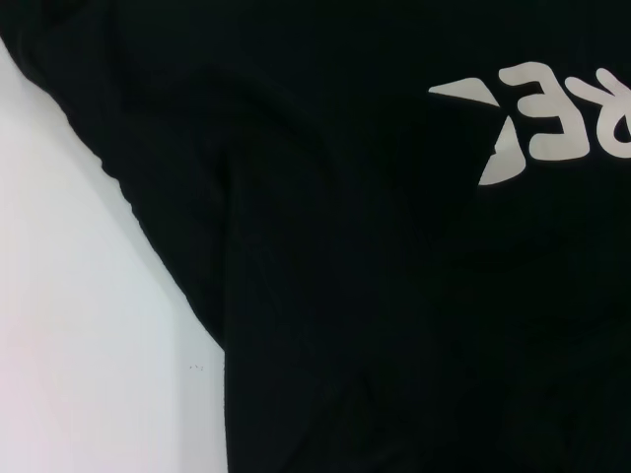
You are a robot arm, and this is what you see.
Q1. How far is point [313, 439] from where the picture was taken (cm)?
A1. 20.4 centimetres

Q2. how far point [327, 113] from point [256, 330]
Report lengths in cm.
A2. 9.8 centimetres

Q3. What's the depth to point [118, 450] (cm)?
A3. 19.6 centimetres

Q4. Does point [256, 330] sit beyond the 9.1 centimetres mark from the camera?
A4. Yes

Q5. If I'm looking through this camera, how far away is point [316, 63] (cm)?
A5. 26.2 centimetres

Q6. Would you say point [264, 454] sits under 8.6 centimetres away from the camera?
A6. No

